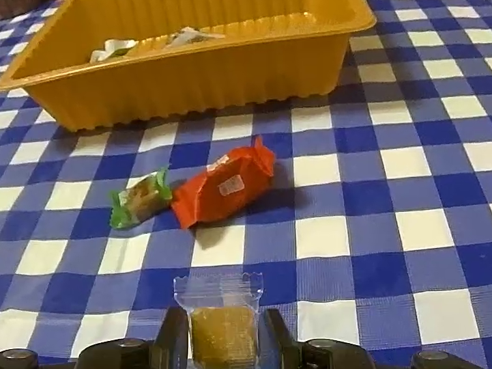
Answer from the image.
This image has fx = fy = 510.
Seen from the camera, does the red snack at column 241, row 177 have to move closer or farther to get over to the orange tray at column 286, row 10?
farther
Picture-wise, does getting the orange tray at column 286, row 10 to the red snack require moving it down or up?
down
Is the red snack under 1.4 cm wide?
no
